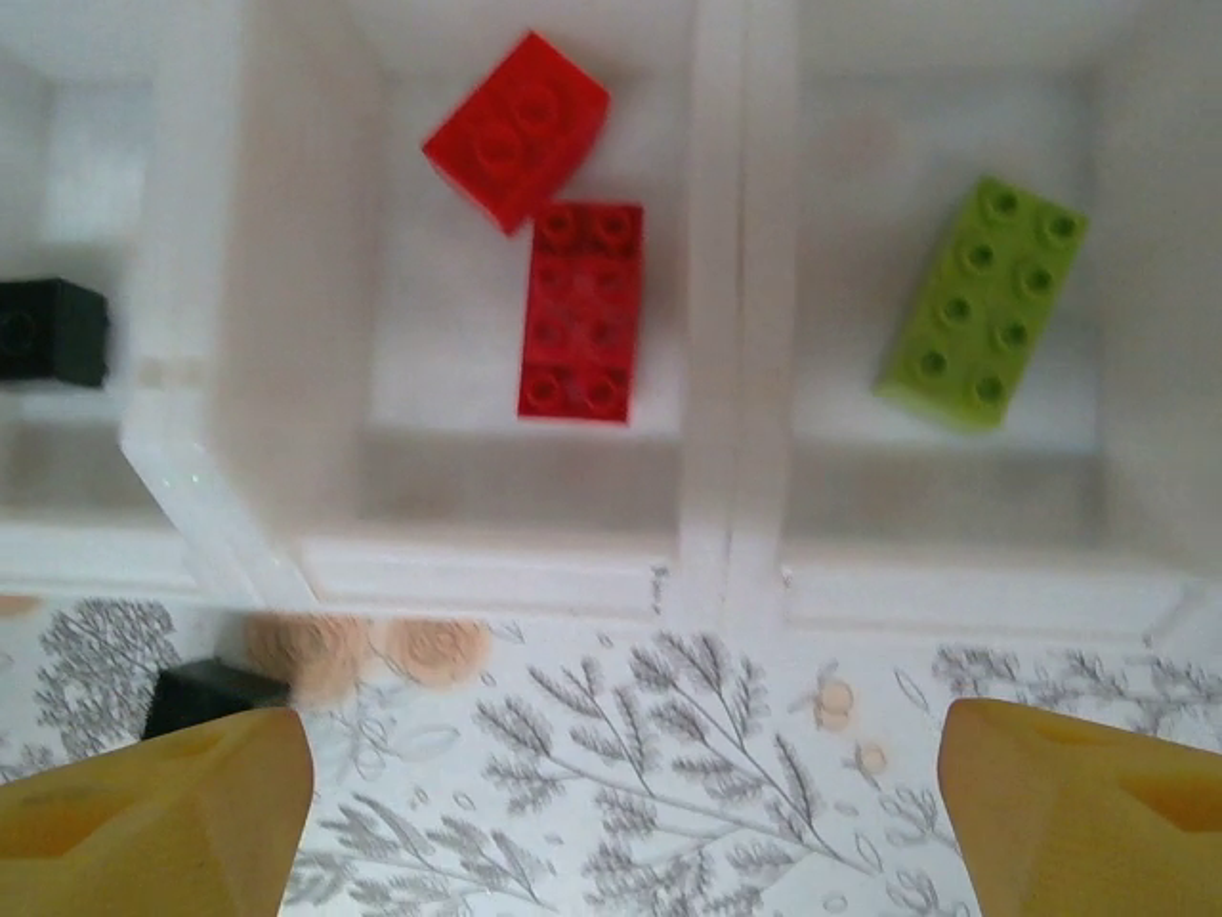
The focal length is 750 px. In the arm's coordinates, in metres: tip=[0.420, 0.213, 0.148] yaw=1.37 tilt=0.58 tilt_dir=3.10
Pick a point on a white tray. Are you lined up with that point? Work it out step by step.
White tray: at (535, 568)
Spot straight below the gripper: (667, 635)
Gap right in the picture ≈ -0.031 m
Gap up in the picture ≈ 0.020 m
Picture right, in the arm's axes = (cos(yaw), sin(yaw)) = (cos(1.37), sin(1.37)) = (0.199, 0.980)
Picture up, in the arm's axes = (-sin(yaw), cos(yaw)) = (-0.980, 0.199)
Move = gap right * picture right + gap up * picture up = -0.031 * (0.199, 0.980) + 0.020 * (-0.980, 0.199) = (-0.026, -0.026) m
New position = tip + move = (0.420, 0.213) + (-0.026, -0.026) = (0.394, 0.187) m
Length of the move = sqrt((-0.026)^2 + (-0.026)^2) = 0.037 m
Lined up (within 0.02 m)? 0.037 >= 0.02, so no
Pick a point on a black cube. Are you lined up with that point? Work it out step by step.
Black cube: at (48, 329)
Spot straight below the gripper: (667, 635)
Gap right in the picture ≈ -0.182 m
Gap up in the picture ≈ 0.094 m
Picture right, in the arm's axes = (cos(yaw), sin(yaw)) = (cos(1.37), sin(1.37)) = (0.199, 0.980)
Picture up, in the arm's axes = (-sin(yaw), cos(yaw)) = (-0.980, 0.199)
Move = gap right * picture right + gap up * picture up = -0.182 * (0.199, 0.980) + 0.094 * (-0.980, 0.199) = (-0.128, -0.160) m
New position = tip + move = (0.420, 0.213) + (-0.128, -0.160) = (0.292, 0.053) m
Length of the move = sqrt((-0.128)^2 + (-0.160)^2) = 0.205 m
Lined up (within 0.02 m)? 0.205 >= 0.02, so no
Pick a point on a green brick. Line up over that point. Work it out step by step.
Green brick: at (982, 298)
Spot straight below the gripper: (667, 635)
Gap right in the picture ≈ 0.088 m
Gap up in the picture ≈ 0.089 m
Picture right, in the arm's axes = (cos(yaw), sin(yaw)) = (cos(1.37), sin(1.37)) = (0.199, 0.980)
Picture up, in the arm's axes = (-sin(yaw), cos(yaw)) = (-0.980, 0.199)
Move = gap right * picture right + gap up * picture up = 0.088 * (0.199, 0.980) + 0.089 * (-0.980, 0.199) = (-0.070, 0.104) m
New position = tip + move = (0.420, 0.213) + (-0.070, 0.104) = (0.350, 0.317) m
Length of the move = sqrt((-0.070)^2 + 0.104^2) = 0.125 m
Already lined up (within 0.02 m)? 0.125 >= 0.02, so no
